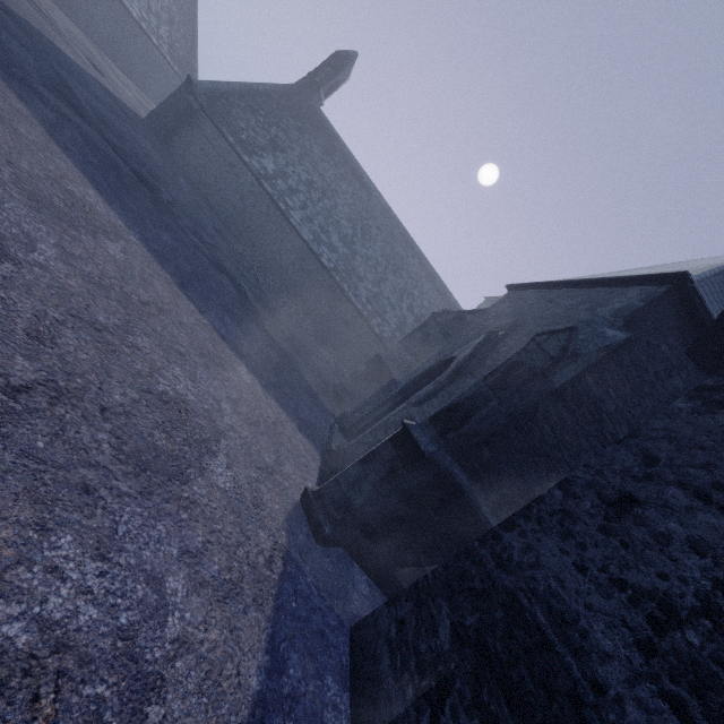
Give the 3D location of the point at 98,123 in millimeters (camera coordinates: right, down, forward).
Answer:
(-8128, -7359, 11188)

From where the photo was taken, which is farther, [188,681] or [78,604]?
[188,681]

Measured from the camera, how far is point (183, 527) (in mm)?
3857

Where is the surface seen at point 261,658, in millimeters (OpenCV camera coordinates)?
(-1001, 2970, 3621)

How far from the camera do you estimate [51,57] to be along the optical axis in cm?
1154

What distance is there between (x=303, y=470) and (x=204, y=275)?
20.9 feet

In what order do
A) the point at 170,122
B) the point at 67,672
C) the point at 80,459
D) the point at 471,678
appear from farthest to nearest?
the point at 170,122
the point at 471,678
the point at 80,459
the point at 67,672

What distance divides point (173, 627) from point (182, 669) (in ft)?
1.03

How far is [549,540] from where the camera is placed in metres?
4.29

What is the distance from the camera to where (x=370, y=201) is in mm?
24953

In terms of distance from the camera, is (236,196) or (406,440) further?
(236,196)

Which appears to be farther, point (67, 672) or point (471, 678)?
point (471, 678)

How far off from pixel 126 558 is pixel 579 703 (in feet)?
12.9

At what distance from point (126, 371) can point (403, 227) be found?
24449mm

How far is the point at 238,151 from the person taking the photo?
755 inches

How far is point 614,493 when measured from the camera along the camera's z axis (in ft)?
13.9

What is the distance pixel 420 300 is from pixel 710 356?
19.0 meters

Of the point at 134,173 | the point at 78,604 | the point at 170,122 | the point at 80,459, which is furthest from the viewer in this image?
the point at 170,122

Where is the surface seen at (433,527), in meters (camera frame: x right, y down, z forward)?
(1.34, 3.09, 6.75)

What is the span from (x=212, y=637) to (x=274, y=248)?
63.5 feet

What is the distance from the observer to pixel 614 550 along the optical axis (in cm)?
371

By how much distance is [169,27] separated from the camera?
25.8m

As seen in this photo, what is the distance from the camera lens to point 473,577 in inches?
179
